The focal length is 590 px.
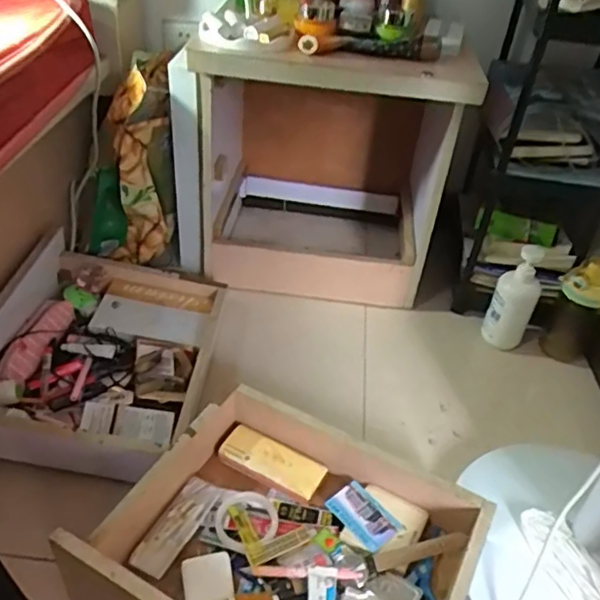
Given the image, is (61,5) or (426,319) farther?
(426,319)

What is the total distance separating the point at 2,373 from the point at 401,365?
0.638 meters

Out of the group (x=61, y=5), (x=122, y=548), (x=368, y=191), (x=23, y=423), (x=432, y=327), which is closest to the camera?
(x=122, y=548)

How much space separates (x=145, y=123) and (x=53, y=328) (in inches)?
14.79

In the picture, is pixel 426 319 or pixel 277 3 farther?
pixel 426 319

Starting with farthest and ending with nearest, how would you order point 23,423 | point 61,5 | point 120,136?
point 120,136 > point 61,5 > point 23,423

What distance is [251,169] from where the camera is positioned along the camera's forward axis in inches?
53.20

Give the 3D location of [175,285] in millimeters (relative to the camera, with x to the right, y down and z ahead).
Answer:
(-223, -25, 1064)

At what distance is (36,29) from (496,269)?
856 mm

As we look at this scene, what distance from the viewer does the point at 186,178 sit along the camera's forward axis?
1.083 meters

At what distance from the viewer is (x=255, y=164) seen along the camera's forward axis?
1.338m

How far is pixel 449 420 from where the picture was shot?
3.149ft

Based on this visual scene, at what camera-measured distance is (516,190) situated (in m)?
1.038

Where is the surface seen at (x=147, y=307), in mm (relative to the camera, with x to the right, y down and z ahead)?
(-265, 13, 1038)

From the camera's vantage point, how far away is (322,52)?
925 millimetres

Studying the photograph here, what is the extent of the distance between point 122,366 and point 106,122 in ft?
1.364

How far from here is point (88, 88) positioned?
1.017 m

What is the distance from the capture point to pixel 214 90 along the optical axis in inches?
37.76

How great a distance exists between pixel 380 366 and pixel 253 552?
1.438 ft

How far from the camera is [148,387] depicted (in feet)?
2.868

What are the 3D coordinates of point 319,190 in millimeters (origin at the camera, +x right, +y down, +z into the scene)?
(46, -257, 1392)

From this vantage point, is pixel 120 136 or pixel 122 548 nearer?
pixel 122 548

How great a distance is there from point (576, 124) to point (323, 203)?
58.9 cm
